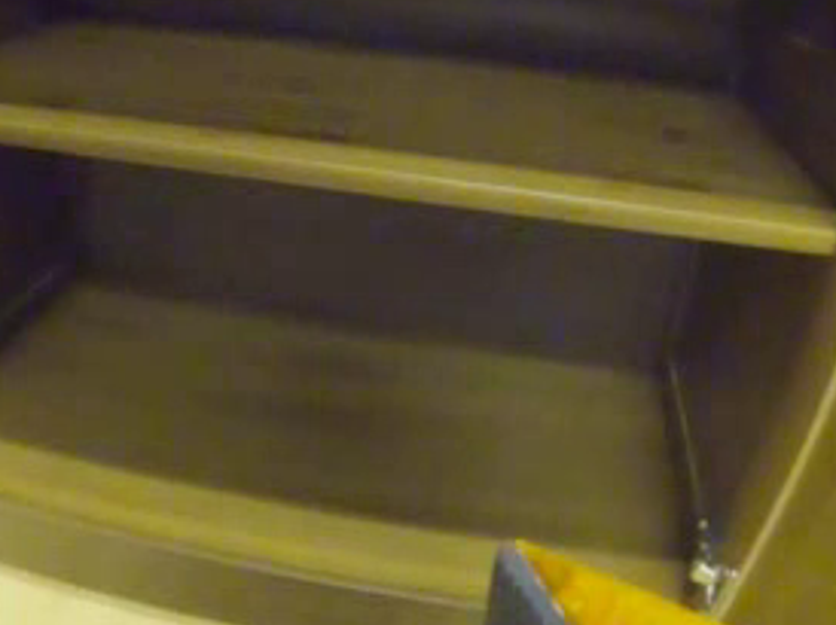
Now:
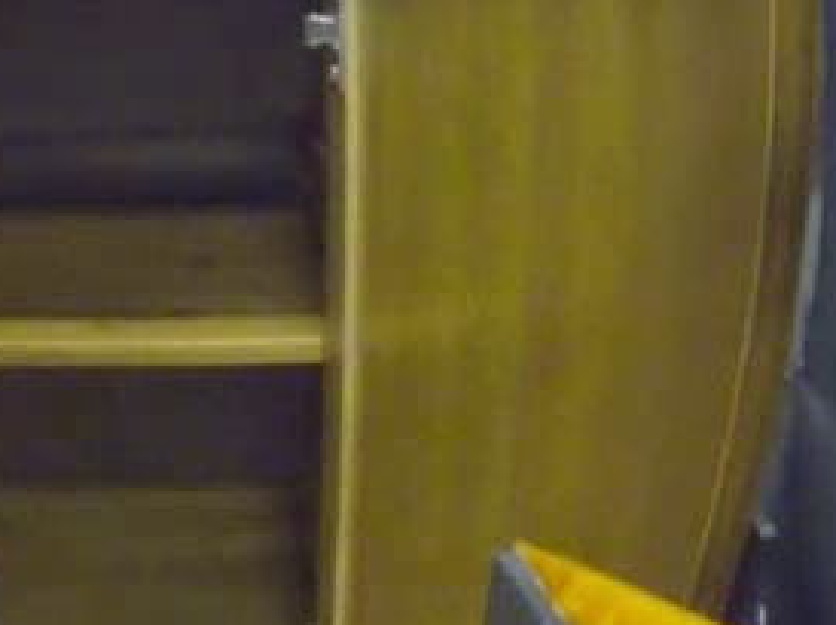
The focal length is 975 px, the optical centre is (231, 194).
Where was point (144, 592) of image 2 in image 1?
[516, 466]
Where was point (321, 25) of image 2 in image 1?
out of view
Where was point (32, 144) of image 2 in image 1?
[476, 0]
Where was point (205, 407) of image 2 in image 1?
[590, 288]
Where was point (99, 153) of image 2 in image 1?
[543, 19]
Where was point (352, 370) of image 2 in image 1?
out of view
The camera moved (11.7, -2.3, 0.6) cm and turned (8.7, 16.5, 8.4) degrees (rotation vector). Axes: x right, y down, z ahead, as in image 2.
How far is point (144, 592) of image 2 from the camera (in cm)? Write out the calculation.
Same point in image 1: (516, 466)
Lens distortion: too large to triangulate
Depth by eye ~ 65.1 cm
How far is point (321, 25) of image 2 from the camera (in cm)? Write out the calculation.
Same point in image 1: out of view, so can't triangulate
Depth by eye ~ 39.8 cm
